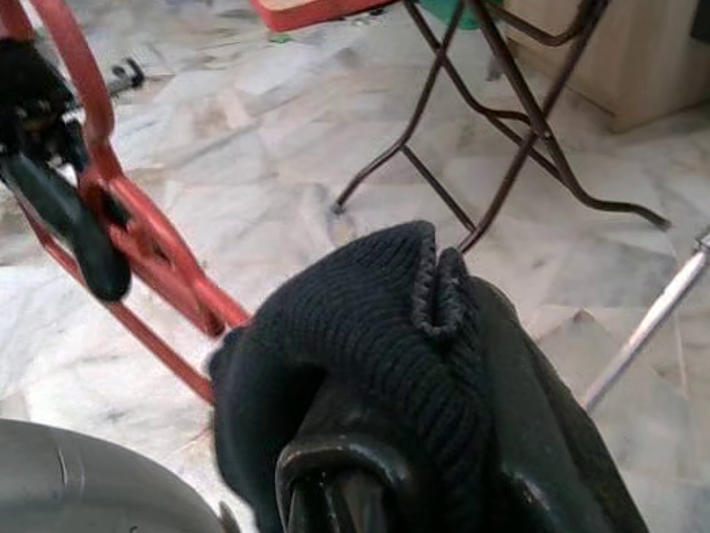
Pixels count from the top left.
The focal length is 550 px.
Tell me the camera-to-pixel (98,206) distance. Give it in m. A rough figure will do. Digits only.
0.23
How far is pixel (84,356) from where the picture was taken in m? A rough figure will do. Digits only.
1.18
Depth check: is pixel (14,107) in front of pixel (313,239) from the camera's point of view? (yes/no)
Yes.
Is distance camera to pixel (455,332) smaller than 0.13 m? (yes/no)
Yes.
